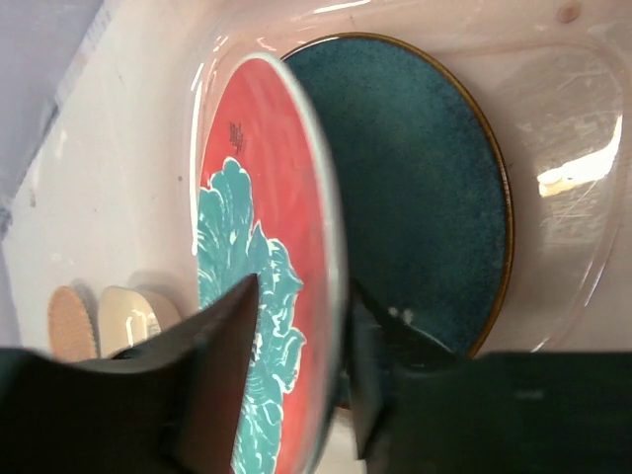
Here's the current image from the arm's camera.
The lateral correction needed for the round dark teal plate at (416, 152) is to the right.
The remaining forward travel before the fingers are even with the round dark teal plate at (416, 152) is 0.08 m.
